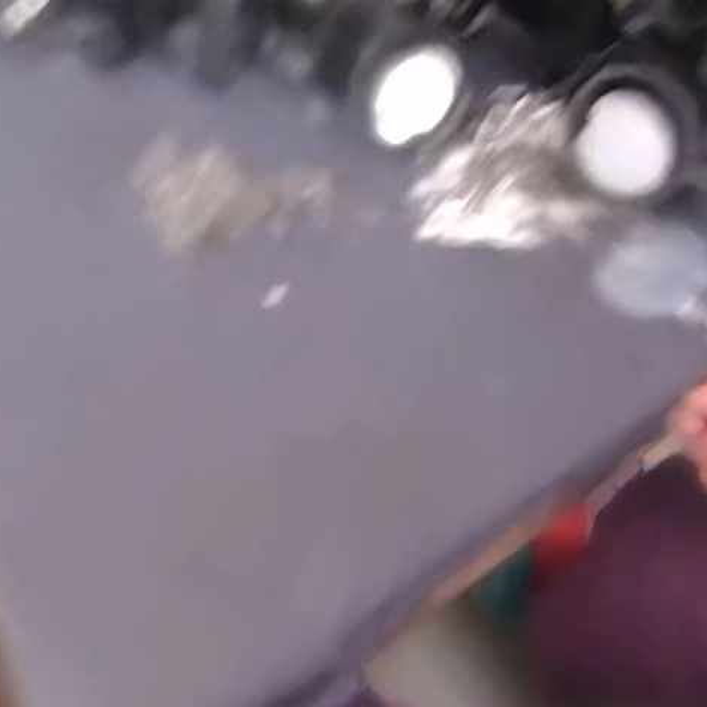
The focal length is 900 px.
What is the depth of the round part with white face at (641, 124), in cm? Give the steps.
Edge pixels: (633, 62), (633, 201)
Real size ~ 8.0 cm
Size in pixels = 201 - 62 = 139 px
Depth = focal length * real size / size in pixels = 900 * 8.0 / 139 = 51.8 cm
